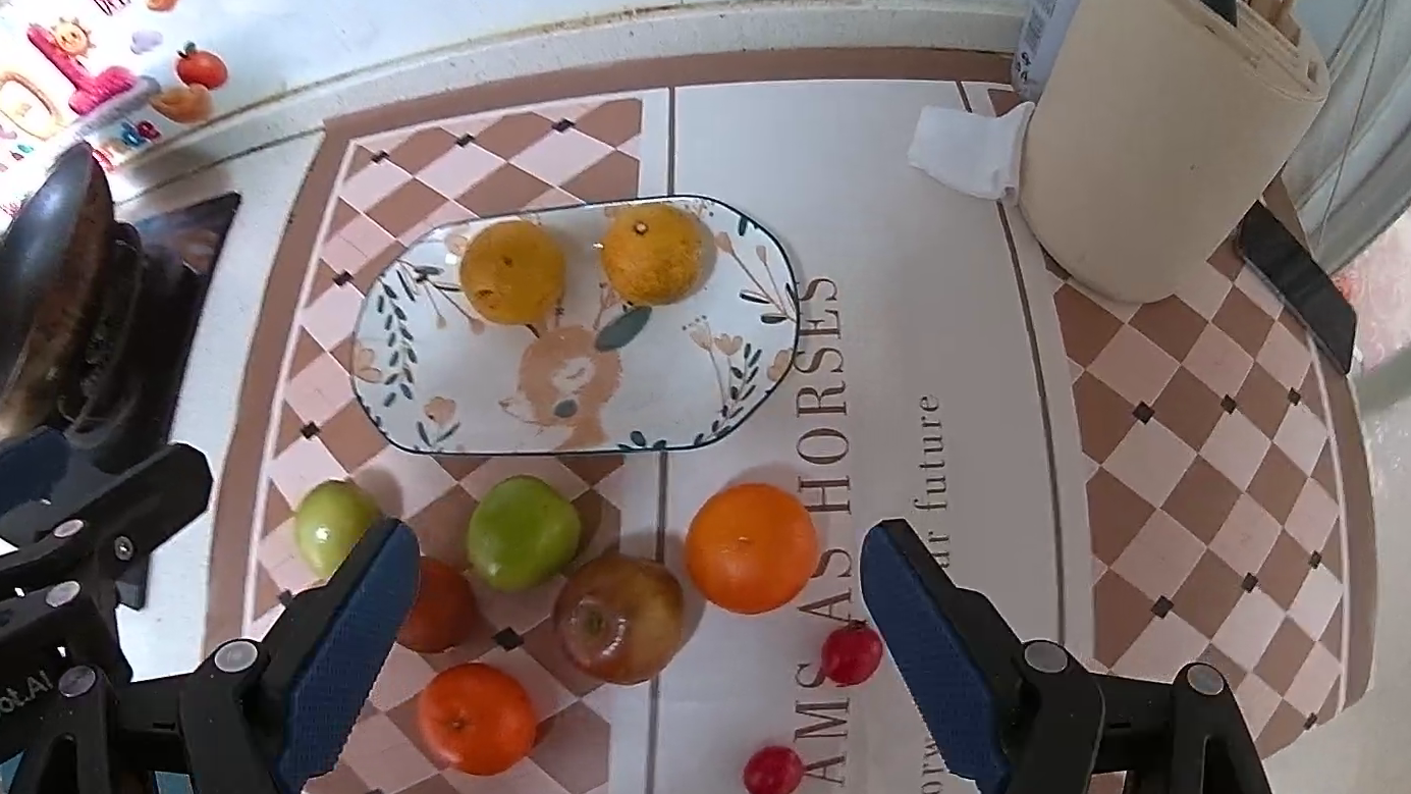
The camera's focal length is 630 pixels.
**If a vertical line is drawn on the image halfway between the white tissue and the orange at column 752, row 538, is the orange at column 752, row 538 to its right or left?**
left

**To help a person at the camera spot the orange at column 752, row 538, should I tell them it's left or right of the white tissue?**
left

**If told to leave out the wider object, which of the orange at column 752, row 538 or the plate at column 604, row 377 would you keep?**
the orange

